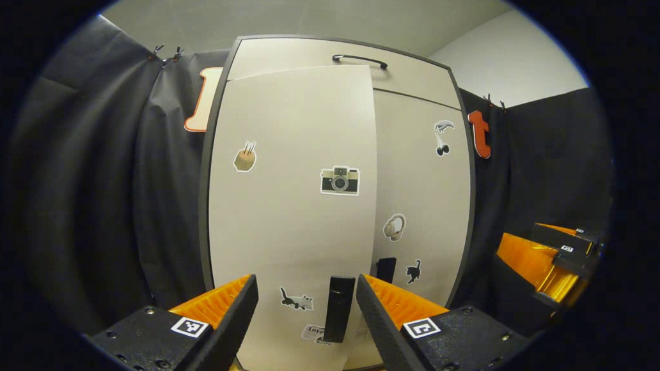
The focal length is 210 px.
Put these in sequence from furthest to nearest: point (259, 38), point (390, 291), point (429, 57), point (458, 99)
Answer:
point (429, 57) → point (458, 99) → point (259, 38) → point (390, 291)

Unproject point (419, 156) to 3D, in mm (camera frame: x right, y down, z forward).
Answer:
(165, -60, 350)

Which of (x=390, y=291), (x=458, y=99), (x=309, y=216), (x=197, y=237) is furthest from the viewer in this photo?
(x=197, y=237)

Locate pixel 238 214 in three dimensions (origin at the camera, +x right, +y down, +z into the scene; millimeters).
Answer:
(-128, 46, 265)

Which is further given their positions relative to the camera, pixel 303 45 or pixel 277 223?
pixel 303 45

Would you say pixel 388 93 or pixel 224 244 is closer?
pixel 224 244

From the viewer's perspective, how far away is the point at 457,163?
14.63 inches

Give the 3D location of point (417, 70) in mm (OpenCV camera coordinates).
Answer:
(213, -303, 377)

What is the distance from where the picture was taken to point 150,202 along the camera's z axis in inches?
19.03

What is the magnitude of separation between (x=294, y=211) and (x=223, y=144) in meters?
0.159

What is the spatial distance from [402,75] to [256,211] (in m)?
0.415

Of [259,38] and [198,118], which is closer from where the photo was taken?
[259,38]

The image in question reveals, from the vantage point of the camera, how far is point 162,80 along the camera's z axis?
0.495 m

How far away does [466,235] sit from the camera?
0.368m

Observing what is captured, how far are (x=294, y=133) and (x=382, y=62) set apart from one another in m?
0.275

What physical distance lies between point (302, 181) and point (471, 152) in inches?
15.50

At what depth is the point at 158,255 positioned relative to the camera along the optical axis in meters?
0.483

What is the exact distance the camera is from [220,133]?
27.5cm

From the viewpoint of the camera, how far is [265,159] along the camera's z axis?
26.3cm

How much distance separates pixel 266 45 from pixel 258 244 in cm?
42.7

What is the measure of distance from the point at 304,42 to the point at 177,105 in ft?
1.734

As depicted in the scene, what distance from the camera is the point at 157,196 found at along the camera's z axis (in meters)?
0.498

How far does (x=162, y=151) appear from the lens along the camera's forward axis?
1.660ft
